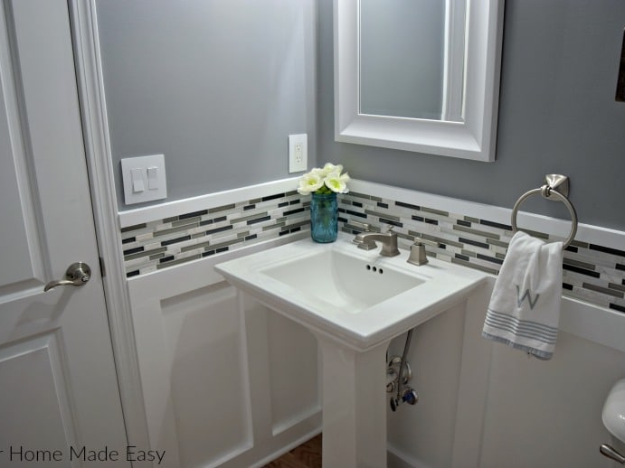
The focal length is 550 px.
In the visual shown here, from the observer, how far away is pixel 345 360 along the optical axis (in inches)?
55.4

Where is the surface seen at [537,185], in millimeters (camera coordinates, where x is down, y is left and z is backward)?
(-121, -563, -1364)

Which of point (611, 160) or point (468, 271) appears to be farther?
point (468, 271)

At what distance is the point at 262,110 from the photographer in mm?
1733

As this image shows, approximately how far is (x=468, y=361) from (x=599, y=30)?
0.93m

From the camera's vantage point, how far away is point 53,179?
1345 mm

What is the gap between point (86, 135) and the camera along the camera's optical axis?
4.49ft

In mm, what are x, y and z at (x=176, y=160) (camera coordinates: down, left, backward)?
(-210, 387, -1560)

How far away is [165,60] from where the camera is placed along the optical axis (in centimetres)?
148

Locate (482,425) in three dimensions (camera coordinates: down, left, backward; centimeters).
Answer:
(57, -50, -161)

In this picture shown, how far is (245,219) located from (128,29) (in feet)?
2.13

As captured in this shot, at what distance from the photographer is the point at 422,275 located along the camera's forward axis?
5.09 ft

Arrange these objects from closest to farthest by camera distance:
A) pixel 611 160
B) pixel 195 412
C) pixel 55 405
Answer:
1. pixel 611 160
2. pixel 55 405
3. pixel 195 412

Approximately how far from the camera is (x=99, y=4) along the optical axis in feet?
4.38

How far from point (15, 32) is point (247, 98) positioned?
2.13ft

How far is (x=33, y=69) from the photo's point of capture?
1268 mm

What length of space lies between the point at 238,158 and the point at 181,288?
436mm

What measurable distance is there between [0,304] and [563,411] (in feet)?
4.70

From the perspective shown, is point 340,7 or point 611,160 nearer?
point 611,160

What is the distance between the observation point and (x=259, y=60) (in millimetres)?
1684

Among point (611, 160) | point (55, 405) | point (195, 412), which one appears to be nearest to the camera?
point (611, 160)

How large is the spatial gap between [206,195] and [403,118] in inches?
25.0

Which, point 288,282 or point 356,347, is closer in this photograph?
point 356,347
